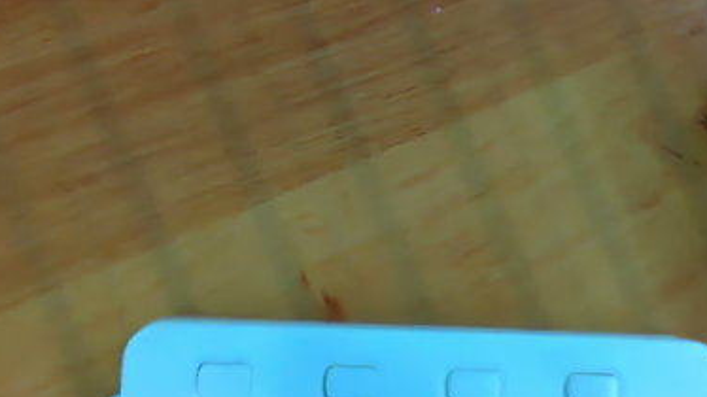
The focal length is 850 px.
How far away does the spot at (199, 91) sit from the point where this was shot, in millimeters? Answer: Around 323 mm.
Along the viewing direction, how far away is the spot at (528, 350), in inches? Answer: Roughly 11.6 in from the viewpoint.
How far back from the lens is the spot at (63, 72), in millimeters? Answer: Maybe 319 mm.
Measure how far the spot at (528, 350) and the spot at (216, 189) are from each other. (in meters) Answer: About 0.128 m, straight-line.
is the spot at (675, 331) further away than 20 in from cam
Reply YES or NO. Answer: NO.
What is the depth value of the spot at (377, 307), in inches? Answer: Close to 12.6 in.
